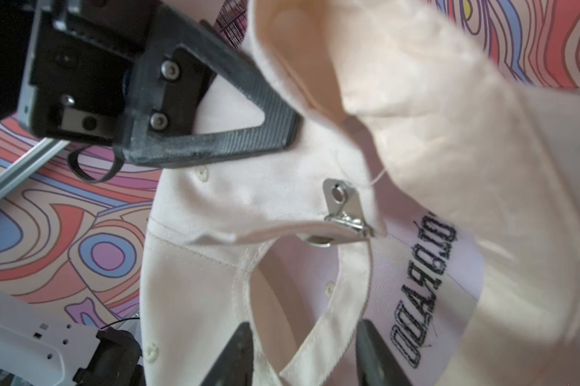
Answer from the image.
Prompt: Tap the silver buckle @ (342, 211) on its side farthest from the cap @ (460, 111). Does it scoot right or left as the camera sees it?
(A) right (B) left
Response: A

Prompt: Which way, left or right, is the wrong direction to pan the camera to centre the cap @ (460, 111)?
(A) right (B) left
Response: B

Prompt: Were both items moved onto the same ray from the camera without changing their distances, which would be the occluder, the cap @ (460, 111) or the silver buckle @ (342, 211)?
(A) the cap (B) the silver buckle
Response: A

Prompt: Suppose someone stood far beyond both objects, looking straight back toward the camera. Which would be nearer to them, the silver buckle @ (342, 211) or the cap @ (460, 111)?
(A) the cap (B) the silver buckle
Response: B

